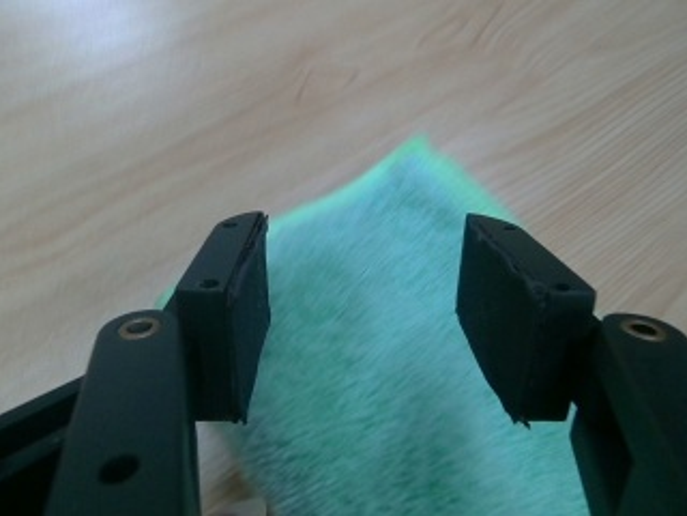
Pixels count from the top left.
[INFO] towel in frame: Yep.
